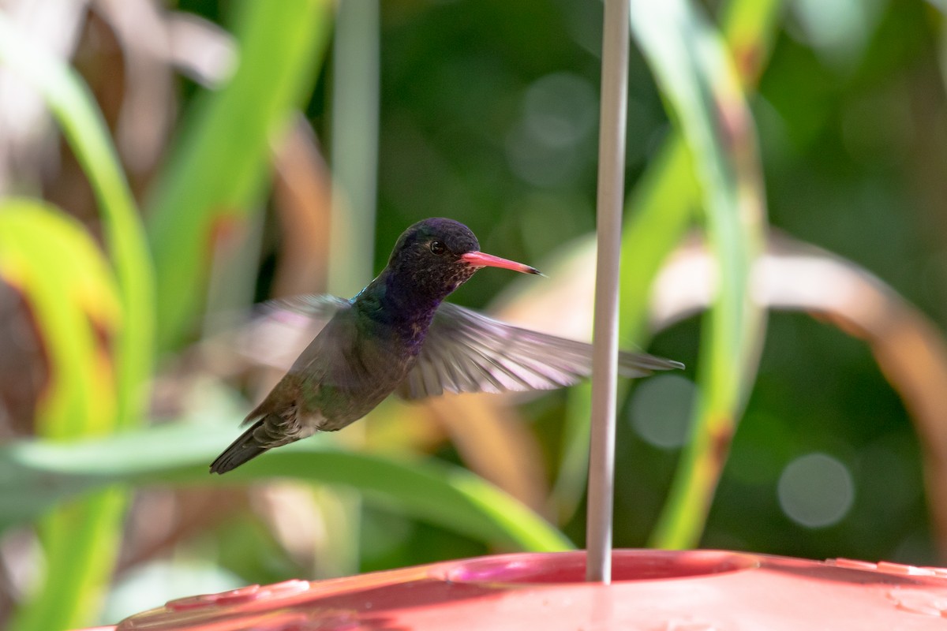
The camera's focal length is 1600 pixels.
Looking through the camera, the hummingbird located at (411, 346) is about 0.345 m away.
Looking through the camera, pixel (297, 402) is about 0.346 m away.
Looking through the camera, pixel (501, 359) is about 0.358 m away.
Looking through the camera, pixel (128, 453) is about 0.408 m away.
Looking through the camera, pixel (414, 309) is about 0.342 m away.
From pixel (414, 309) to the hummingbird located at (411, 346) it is 0.009 m.
